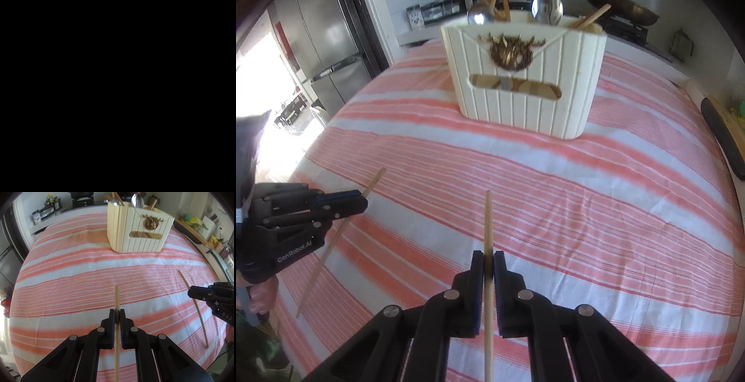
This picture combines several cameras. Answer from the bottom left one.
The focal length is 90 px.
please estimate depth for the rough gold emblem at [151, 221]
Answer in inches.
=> about 5.7 in
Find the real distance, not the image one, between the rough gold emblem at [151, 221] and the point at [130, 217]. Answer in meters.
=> about 0.048 m
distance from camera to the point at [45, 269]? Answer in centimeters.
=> about 18.0 cm
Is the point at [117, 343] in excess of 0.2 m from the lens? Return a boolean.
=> false
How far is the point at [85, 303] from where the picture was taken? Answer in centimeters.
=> about 15.2 cm
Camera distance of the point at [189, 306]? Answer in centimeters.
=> about 16.1 cm
